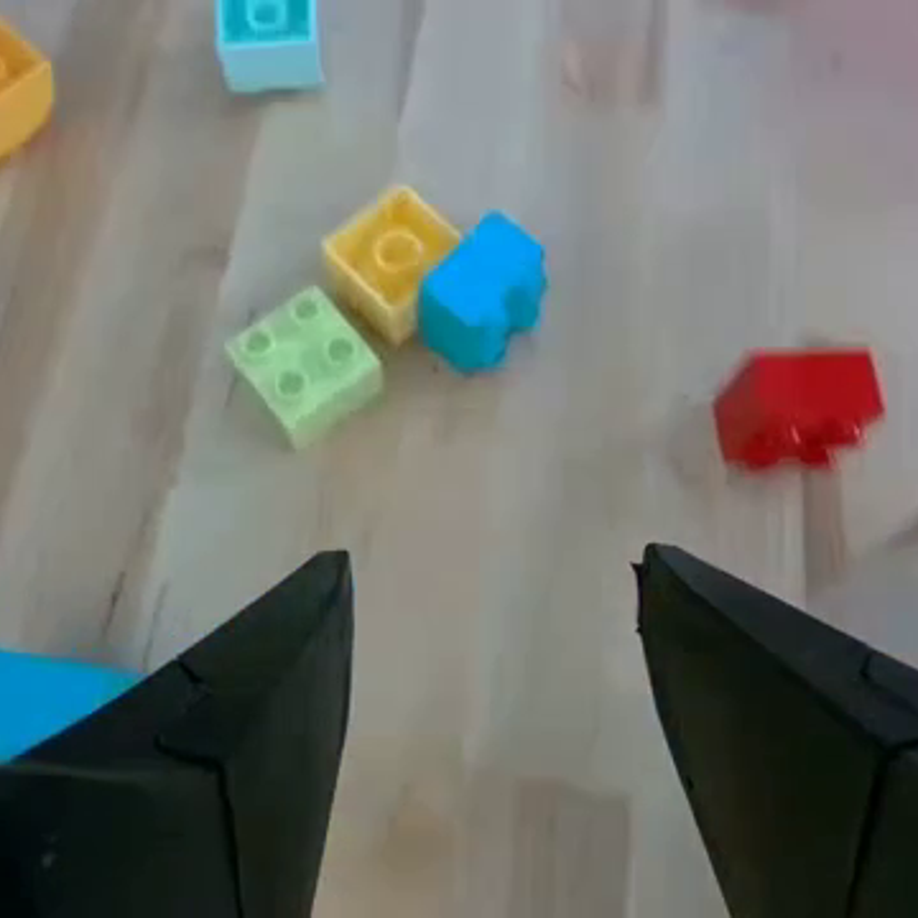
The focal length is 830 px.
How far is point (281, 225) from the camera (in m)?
0.264
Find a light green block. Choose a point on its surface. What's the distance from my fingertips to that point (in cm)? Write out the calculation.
Where the fingertips would meet: at (516, 597), depth ≈ 10.9 cm
Light green block: at (304, 365), depth ≈ 22.6 cm
Forward = object depth − fingertip depth = 22.6 − 10.9 = 11.7 cm
Right of the fingertips ≈ -4.6 cm
Down from the fingertips ≈ -4.3 cm
Distance = √(forward² + right² + down²) = √(11.7² + (-4.6)² + (-4.3)²) = 13.3 cm
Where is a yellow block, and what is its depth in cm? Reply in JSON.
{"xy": [386, 251], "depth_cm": 23.9}
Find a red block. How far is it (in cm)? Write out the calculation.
Pixel: (796, 406)
Edge pixels: (712, 412), (883, 405)
Span in pixels = √((883 − 712)² + (412 − 405)²) = 171 px
Real span ≈ 4.3 cm
Depth = focal length × real span / span in pixels = 830 × 4.3 / 171 = 20.9 cm
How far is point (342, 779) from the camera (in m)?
0.208
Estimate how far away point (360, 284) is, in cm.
23.0
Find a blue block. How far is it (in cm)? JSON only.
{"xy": [480, 289], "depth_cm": 22.1}
